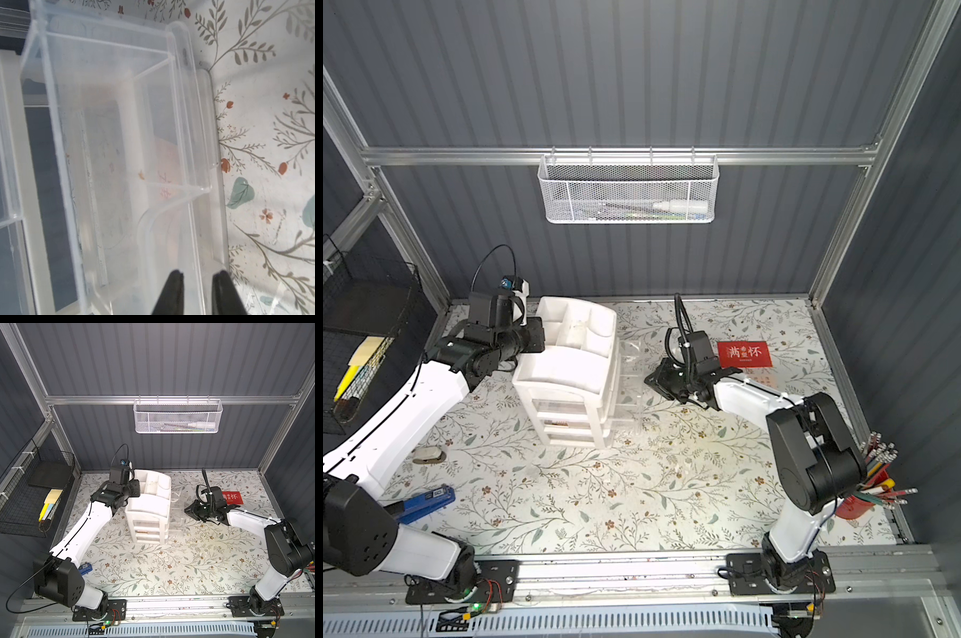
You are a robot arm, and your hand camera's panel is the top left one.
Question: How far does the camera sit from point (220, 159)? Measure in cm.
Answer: 19.8

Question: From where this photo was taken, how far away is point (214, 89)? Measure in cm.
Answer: 19.3

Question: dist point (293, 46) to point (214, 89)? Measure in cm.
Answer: 7.0

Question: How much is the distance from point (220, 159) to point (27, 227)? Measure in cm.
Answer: 13.5

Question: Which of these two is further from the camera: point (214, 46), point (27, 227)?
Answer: point (214, 46)

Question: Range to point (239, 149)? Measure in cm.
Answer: 18.0

